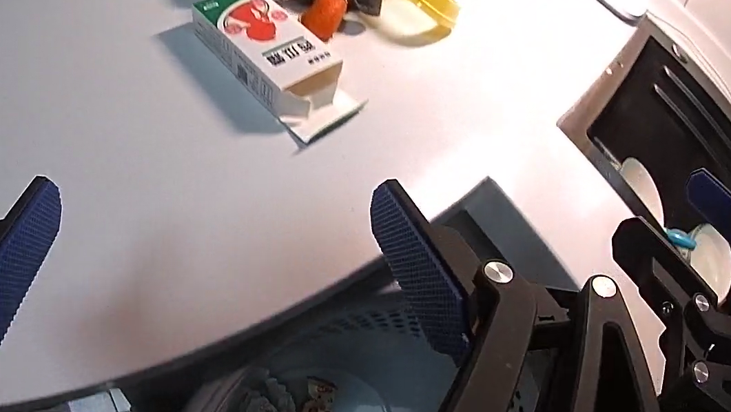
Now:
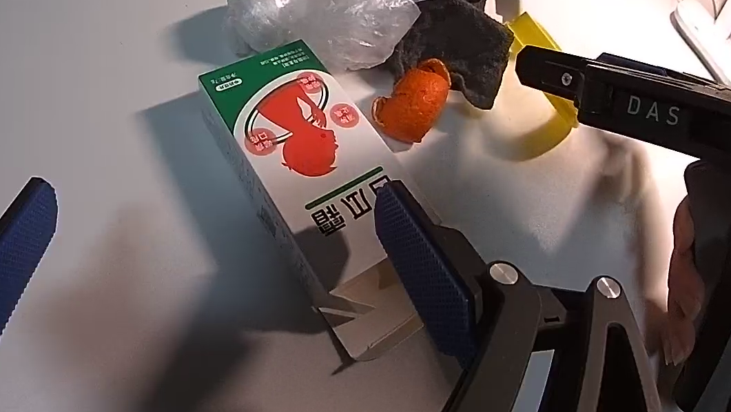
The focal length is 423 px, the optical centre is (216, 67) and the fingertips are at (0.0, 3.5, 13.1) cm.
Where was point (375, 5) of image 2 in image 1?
out of view
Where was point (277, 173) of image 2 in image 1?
[245, 41]
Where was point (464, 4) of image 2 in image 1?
out of view
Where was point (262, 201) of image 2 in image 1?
[238, 61]
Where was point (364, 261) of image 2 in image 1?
[299, 76]
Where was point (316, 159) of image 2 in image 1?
[265, 34]
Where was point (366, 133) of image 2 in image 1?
[293, 23]
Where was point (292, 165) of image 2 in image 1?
[252, 37]
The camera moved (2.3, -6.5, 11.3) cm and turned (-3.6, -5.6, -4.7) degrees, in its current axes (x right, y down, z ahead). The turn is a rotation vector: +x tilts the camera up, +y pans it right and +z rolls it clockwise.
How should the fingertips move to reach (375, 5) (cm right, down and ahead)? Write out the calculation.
Match in image 1: out of view, so can't triangulate
Depth ≈ 16.5 cm
Right of the camera ≈ 6.6 cm
Down from the camera ≈ -2.5 cm
Offset = (right, down, depth) - fingertips = (6.6, -2.5, 16.5) - (0.0, 3.5, 13.1) = (6.6, -6.0, 3.4) cm
Is that point where the fingertips would close? no
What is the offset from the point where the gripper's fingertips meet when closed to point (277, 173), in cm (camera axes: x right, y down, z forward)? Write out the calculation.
Match in image 1: (245, 41)
Lens distortion: small
Corrected for the turn = (245, 41) rotated by (3.6, 5.6, 4.7) degrees = (290, 18)
Parallax in y = 18 - 173 = -155 px
Pixels from centre = 18 - 67 = -49 px
Depth = (focal length × move down - pixels from centre × move ahead) / parallax = (423 × (-6.5) - (-49) × 11.3) / (-155) = (-2749.5 - (-553.7)) / (-155) = -2195.8 / (-155) = 14.2 cm
Right of the camera ≈ 2.1 cm
Down from the camera ≈ 3.7 cm
Offset = (right, down, depth) - fingertips = (2.1, 3.7, 14.2) - (0.0, 3.5, 13.1) = (2.1, 0.2, 1.1) cm
Is that point where the fingertips would close? maybe
